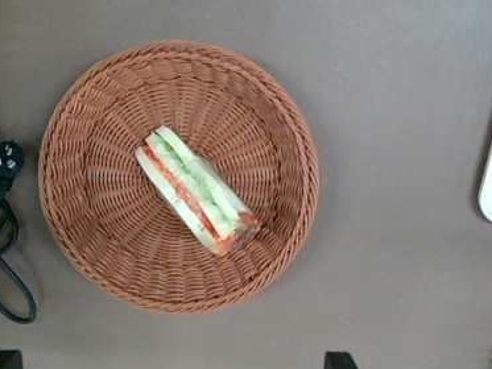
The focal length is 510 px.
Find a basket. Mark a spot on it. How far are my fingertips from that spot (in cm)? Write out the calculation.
Where the fingertips would meet: at (177, 357), depth ≈ 16.3 cm
Basket: at (95, 227), depth ≈ 58.5 cm
Ahead = object depth - fingertip depth = 58.5 - 16.3 = 42.2 cm
Right of the fingertips ≈ -12.5 cm
Down from the fingertips ≈ -1.4 cm
Straight-line distance = √(ahead² + right² + down²) = √(42.2² + (-12.5)² + (-1.4)²) = 44.0 cm
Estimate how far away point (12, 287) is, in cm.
62.8
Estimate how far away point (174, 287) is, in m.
0.585
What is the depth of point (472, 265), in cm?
61.0
